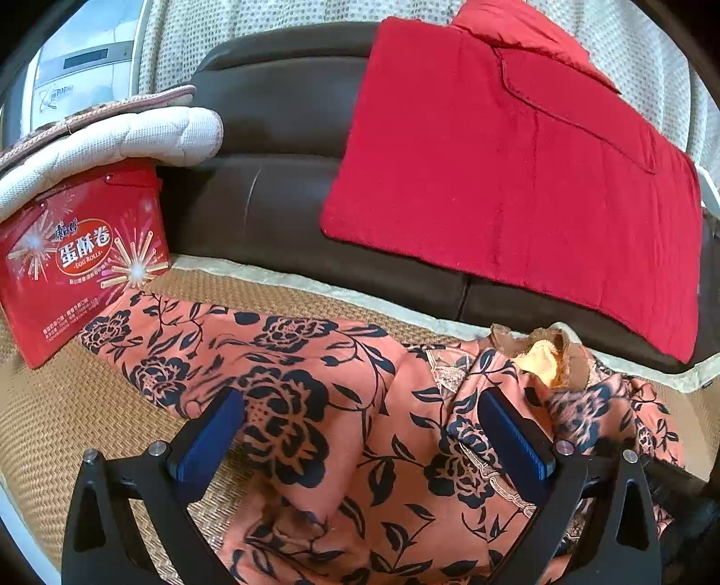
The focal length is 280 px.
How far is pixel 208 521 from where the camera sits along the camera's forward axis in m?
0.117

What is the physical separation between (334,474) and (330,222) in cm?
32.7

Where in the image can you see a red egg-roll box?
(77, 252)

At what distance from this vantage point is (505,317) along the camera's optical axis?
0.386 m

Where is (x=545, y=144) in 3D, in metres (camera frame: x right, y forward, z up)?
(0.307, 0.316, 0.271)

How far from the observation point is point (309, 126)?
1.334 feet

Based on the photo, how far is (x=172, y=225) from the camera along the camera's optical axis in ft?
1.388

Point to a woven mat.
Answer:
(68, 405)

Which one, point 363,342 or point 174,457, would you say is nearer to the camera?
point 174,457

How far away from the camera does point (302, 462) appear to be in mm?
126

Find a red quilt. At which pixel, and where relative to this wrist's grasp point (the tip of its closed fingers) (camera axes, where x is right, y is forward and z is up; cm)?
(518, 180), offset (24.0, 20.2, 22.7)

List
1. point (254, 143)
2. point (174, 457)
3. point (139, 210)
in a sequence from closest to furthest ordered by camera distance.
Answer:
point (174, 457) < point (139, 210) < point (254, 143)

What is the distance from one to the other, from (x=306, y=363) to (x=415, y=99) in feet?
1.375

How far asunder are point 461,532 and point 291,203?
0.434 metres

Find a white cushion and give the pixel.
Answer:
(113, 140)

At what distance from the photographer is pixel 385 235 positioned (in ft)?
1.209

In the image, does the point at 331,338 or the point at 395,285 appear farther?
the point at 395,285

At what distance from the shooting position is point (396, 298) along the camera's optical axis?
0.403m

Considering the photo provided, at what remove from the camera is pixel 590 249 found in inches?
12.64

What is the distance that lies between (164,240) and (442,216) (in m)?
0.412

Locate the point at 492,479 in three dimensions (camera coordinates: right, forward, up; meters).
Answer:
(0.106, 0.168, -0.133)
